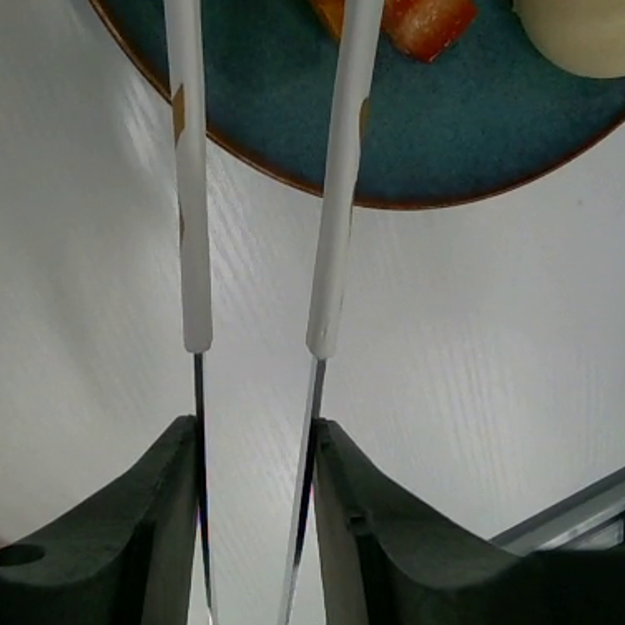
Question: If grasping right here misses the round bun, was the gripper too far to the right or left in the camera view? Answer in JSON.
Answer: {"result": "left"}

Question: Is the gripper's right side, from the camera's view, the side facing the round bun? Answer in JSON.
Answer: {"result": "yes"}

